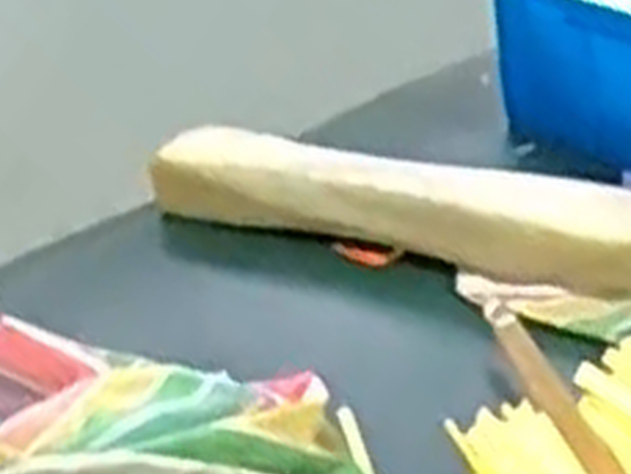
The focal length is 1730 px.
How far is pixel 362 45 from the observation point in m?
1.533

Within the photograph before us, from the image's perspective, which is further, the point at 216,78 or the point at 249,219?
the point at 216,78

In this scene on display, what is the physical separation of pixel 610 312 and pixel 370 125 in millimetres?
249

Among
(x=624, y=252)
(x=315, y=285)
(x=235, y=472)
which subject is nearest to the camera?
(x=235, y=472)

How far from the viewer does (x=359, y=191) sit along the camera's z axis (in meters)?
0.714

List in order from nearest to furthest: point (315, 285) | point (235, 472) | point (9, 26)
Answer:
point (235, 472)
point (315, 285)
point (9, 26)

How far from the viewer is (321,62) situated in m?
1.530

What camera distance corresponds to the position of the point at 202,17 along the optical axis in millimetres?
1482

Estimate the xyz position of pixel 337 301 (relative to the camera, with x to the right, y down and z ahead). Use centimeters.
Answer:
(0.9, 2.7, 72.6)

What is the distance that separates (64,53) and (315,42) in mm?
218

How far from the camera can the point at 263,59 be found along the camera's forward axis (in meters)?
1.512

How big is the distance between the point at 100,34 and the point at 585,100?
2.489ft

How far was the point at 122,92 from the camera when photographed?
4.910 feet

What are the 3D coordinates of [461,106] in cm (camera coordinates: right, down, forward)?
(7.5, -6.7, 88.4)

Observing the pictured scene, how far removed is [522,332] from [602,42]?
17.9cm

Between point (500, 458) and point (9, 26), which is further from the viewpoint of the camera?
point (9, 26)

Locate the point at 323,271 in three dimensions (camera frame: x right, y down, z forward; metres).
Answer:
(0.004, 0.014, 0.734)

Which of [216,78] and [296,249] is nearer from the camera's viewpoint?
[296,249]

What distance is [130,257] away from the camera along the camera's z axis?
2.520ft

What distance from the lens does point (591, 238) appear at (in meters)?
0.665

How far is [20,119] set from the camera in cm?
147.2

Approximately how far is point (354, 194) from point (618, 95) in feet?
0.443

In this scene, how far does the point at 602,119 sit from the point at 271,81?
30.39 inches
